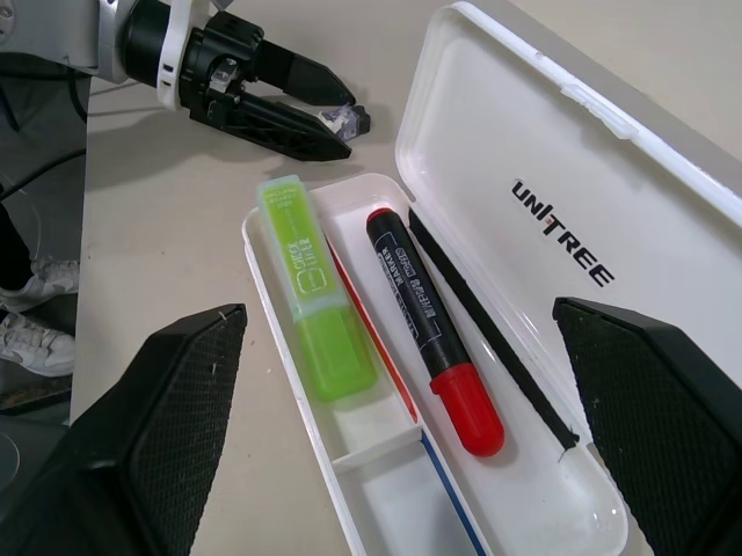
| width of the red marker at column 430, row 337 in scene | 2 centimetres |
| real distance the thin black strip at column 487, row 337 to the light-green highlighter at column 313, row 290 | 8 centimetres |
